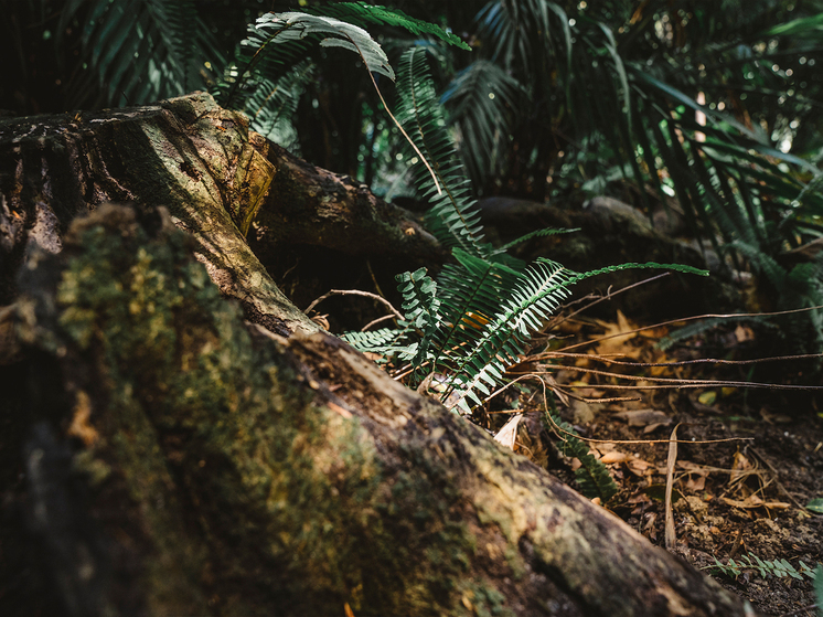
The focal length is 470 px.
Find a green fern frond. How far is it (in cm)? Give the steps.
Pixel: (439, 156)
Opposite edges: (406, 52), (466, 251)
Apparent size = sqrt((466 - 406)^2 + (251 - 52)^2) = 208 px
Physical size ≈ 32.9 cm
Distance = focal length * physical size / apparent size = 470 * 32.9 / 208 = 74.3 cm
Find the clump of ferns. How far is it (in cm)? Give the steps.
Pixel: (476, 279)
Opposite edges: (423, 48), (482, 402)
Apparent size = sqrt((482 - 423)^2 + (402 - 48)^2) = 359 px
Physical size ≈ 44.0 cm
Distance = focal length * physical size / apparent size = 470 * 44.0 / 359 = 57.6 cm
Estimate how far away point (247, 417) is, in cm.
33.7
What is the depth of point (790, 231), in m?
0.996
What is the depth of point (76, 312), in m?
0.298
